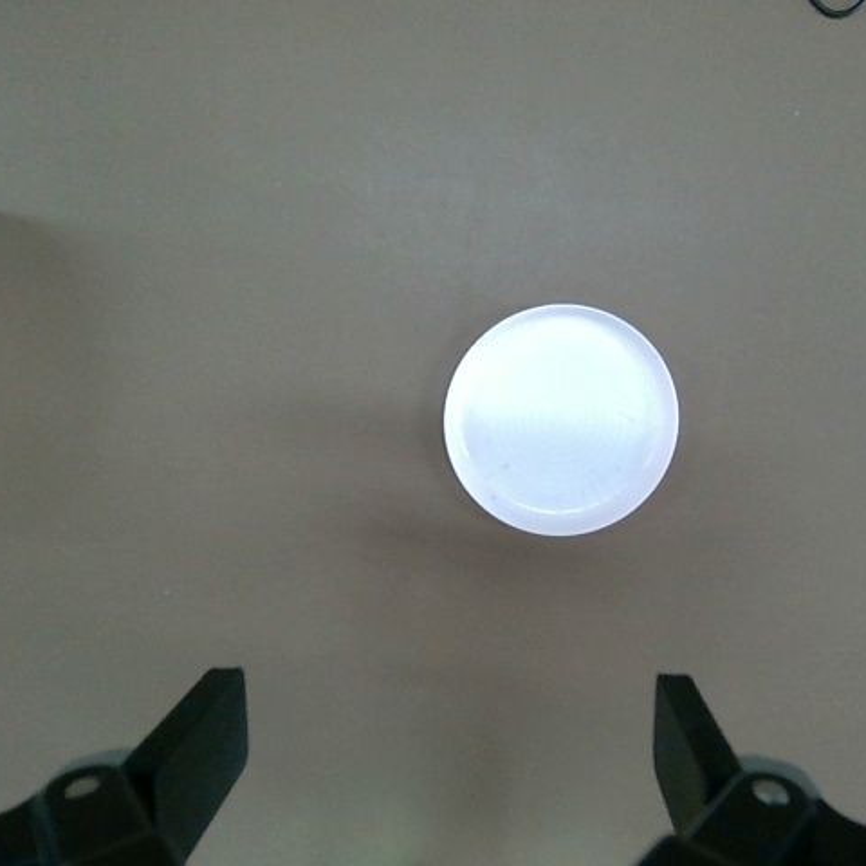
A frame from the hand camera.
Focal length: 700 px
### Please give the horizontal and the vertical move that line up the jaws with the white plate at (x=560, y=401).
2.4 inches right, then 1.6 inches up

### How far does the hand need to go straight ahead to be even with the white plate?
15.8 inches

